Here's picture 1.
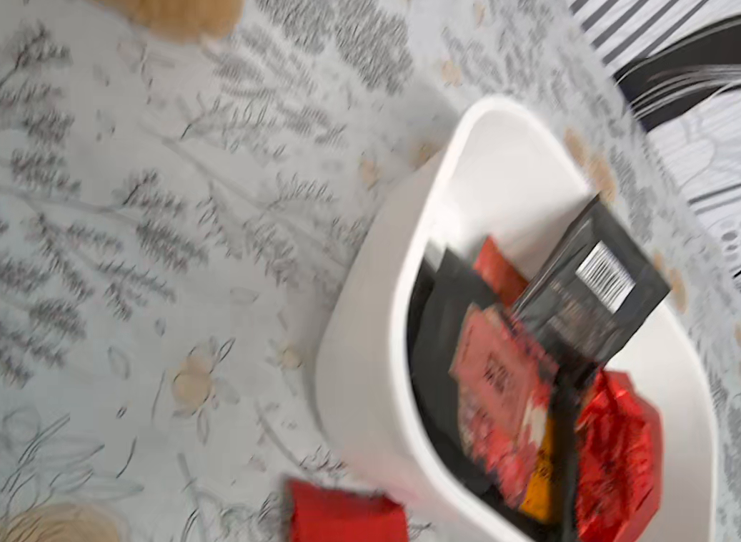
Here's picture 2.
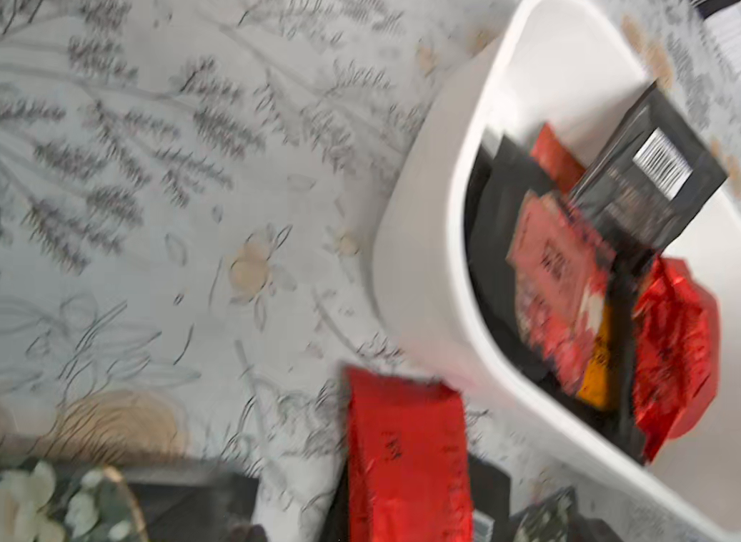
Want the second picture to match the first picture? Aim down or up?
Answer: up
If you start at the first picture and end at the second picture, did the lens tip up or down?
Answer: down
